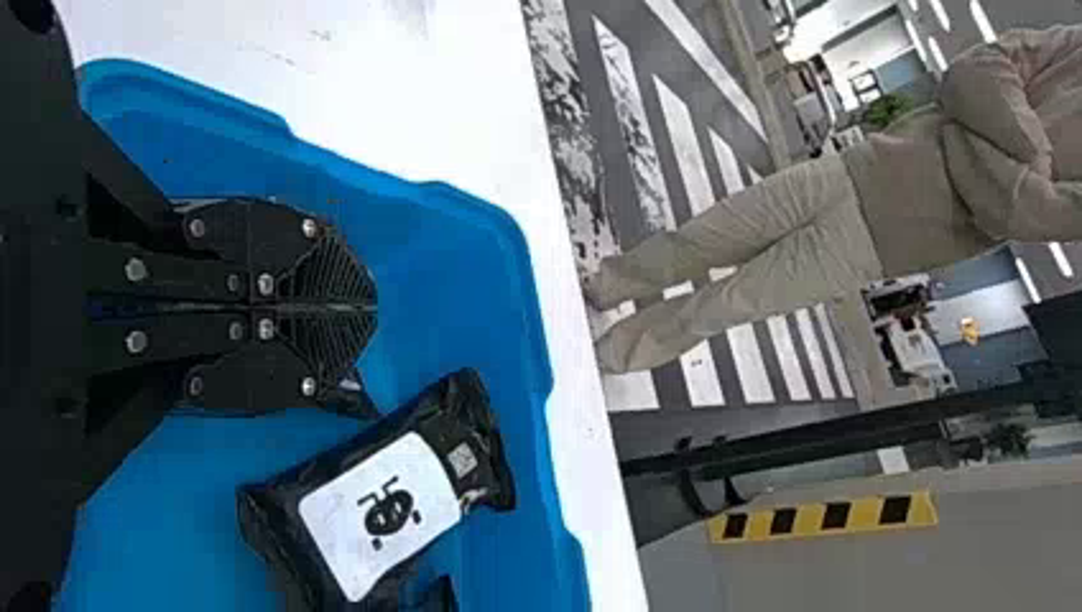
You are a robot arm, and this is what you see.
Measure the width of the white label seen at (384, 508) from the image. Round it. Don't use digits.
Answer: six centimetres
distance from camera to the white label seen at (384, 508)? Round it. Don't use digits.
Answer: twenty-six centimetres
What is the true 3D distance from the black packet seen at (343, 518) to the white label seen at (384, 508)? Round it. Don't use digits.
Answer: two centimetres
